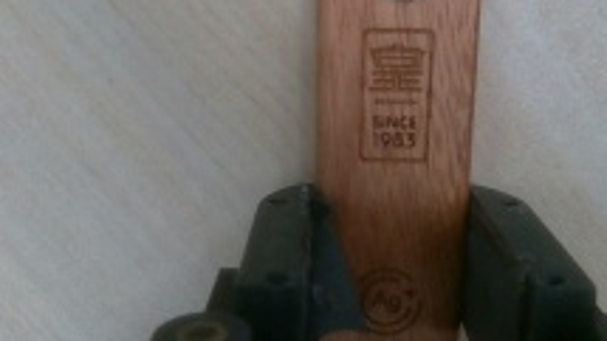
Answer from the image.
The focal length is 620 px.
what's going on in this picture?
a flat piece of brown wood with stamped markings sits between two dark gripper fingers, over a pale surface.
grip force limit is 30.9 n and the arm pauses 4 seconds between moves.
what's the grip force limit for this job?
the grip force limit is 30.9 n.
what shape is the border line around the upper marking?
a rectangle with rounded corners
Depth estimate for the spot at (399, 136), please. (in cm) No need to be exact.
8
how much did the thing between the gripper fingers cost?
i can't tell its price from the photo.
Depth reading at the point at (57, 21)? (in cm) No need to be exact.
10
Estimate how far from the lens the point at (501, 252) is. (in cm) No need to be exact.
7
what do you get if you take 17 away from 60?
43
Need depth of the point at (455, 252) from the camera. (in cm) No need to be exact.
9
